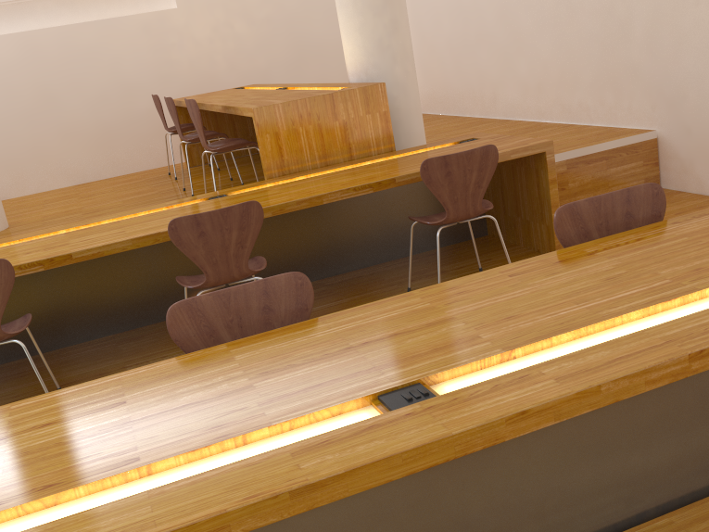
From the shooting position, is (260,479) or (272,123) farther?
(272,123)

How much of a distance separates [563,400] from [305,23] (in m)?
7.08

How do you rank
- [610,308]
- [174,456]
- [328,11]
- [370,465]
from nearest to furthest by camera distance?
[370,465] < [174,456] < [610,308] < [328,11]

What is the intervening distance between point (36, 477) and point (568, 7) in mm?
5228

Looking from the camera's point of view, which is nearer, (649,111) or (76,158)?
(649,111)

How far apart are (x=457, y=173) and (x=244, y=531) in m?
2.59

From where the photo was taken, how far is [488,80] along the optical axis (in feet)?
23.1

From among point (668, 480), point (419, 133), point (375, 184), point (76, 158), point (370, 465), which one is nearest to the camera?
point (370, 465)

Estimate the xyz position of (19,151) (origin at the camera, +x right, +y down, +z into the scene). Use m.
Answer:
(-2.97, -1.02, 7.35)

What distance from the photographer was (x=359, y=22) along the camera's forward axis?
492cm

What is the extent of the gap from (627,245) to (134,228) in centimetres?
226

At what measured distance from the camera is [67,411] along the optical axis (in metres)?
1.75

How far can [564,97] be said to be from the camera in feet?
19.9

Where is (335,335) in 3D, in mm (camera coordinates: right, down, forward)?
(-43, 162, 1921)

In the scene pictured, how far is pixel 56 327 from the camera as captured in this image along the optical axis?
4148 millimetres

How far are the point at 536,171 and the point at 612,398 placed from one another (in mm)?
2857

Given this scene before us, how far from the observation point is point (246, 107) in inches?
176

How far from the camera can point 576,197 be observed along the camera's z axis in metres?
5.08

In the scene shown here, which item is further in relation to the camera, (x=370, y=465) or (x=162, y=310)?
(x=162, y=310)

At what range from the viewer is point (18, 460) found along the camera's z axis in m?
1.56

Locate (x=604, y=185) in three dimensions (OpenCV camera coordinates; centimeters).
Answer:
(157, -50, 514)

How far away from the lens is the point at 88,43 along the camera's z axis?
7363 millimetres

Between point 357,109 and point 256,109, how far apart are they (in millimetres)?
565
